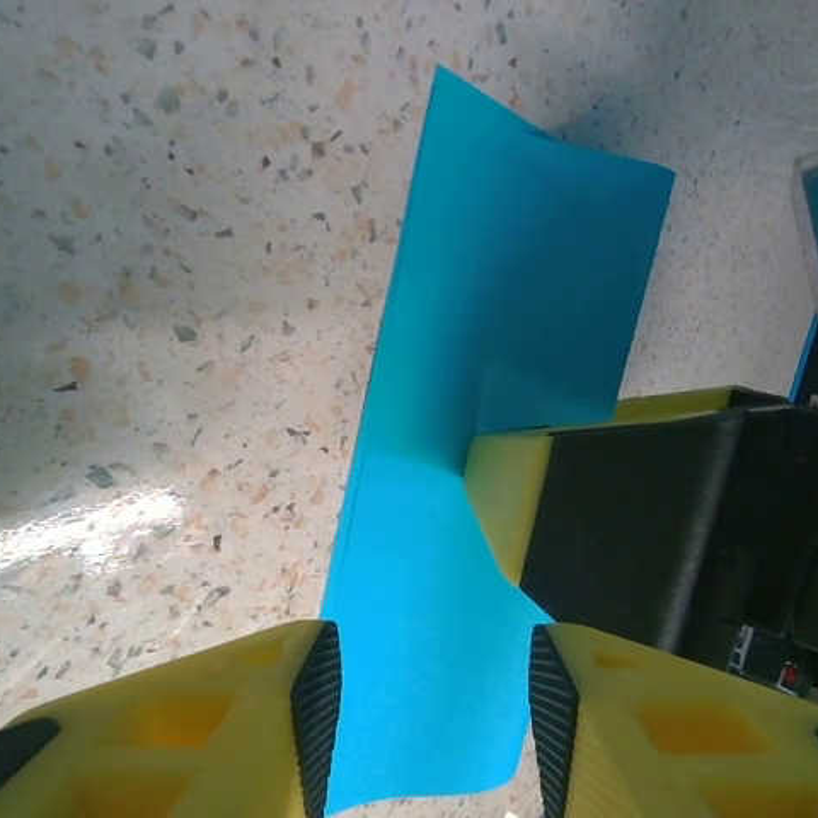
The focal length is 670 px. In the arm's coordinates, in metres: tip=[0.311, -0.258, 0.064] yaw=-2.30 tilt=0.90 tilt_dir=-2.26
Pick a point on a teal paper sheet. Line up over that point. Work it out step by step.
Teal paper sheet: at (530, 230)
Where the gripper would land: (209, 514)
Error right in the image ≈ 0.096 m
Error up in the image ≈ 0.039 m
Image right, in the arm's axes = (cos(yaw), sin(yaw)) = (cos(-2.30), sin(-2.30)) = (-0.666, -0.746)
Image up, in the arm's axes = (-sin(yaw), cos(yaw)) = (0.746, -0.666)
Move = error right × image right + error up × image up = 0.096 × (-0.666, -0.746) + 0.039 × (0.746, -0.666) = (-0.035, -0.098) m
Goal = tip + move = (0.311, -0.258) + (-0.035, -0.098) = (0.276, -0.356) m
Distance to move = √((-0.035)² + (-0.098)²) = 0.104 m
Already lined up (within 0.02 m)? 0.104 ≥ 0.02, so no
